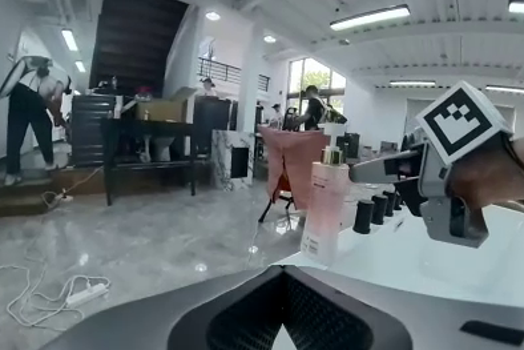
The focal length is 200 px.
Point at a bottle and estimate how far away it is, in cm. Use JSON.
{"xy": [330, 175], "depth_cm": 34.2}
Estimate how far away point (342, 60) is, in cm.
468.0
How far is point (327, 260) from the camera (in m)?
0.37
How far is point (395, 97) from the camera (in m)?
5.32
